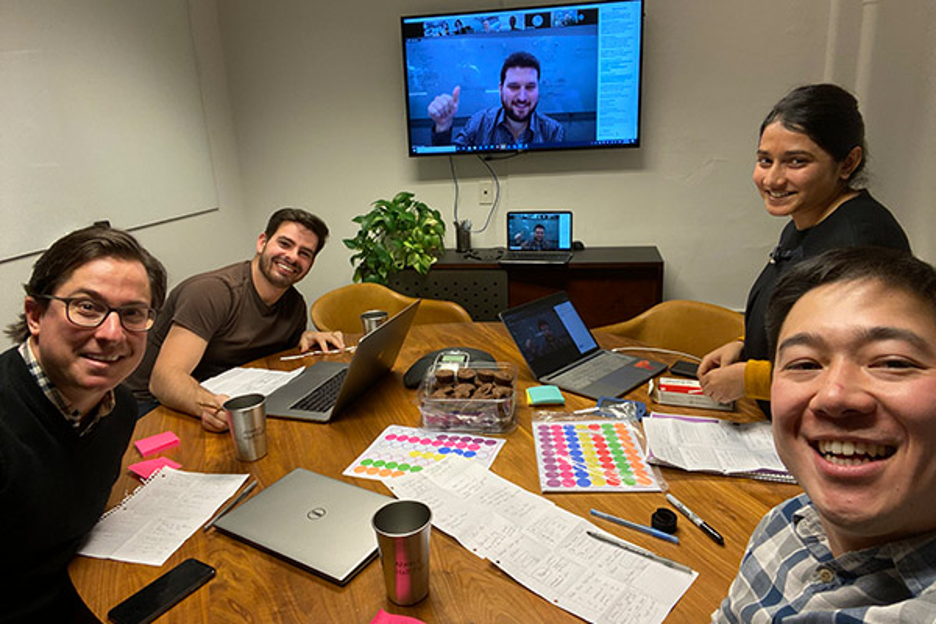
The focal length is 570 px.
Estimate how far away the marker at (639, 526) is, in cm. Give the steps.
Edge pixels: (589, 511), (679, 541)
Actual size across the view ≈ 16.7 cm
Size in pixels = sqrt((679 - 589)^2 + (541 - 511)^2) = 95 px
Distance = focal length * actual size / size in pixels = 570 * 16.7 / 95 = 100.2 cm
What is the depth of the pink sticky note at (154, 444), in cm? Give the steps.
Edge pixels: (136, 450), (178, 437)
Actual size across the view ≈ 10.7 cm
Size in pixels = sqrt((178 - 136)^2 + (450 - 437)^2) = 44 px
Distance = focal length * actual size / size in pixels = 570 * 10.7 / 44 = 138.6 cm
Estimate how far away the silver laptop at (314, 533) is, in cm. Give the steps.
Edge pixels: (242, 502), (376, 555)
Actual size across the view ≈ 25.8 cm
Size in pixels = sqrt((376 - 242)^2 + (555 - 502)^2) = 144 px
Distance = focal length * actual size / size in pixels = 570 * 25.8 / 144 = 102.1 cm
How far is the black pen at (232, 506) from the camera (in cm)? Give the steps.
Edge pixels: (205, 530), (258, 480)
Actual size across the view ≈ 14.2 cm
Size in pixels = sqrt((258 - 205)^2 + (530 - 480)^2) = 73 px
Distance = focal length * actual size / size in pixels = 570 * 14.2 / 73 = 110.9 cm
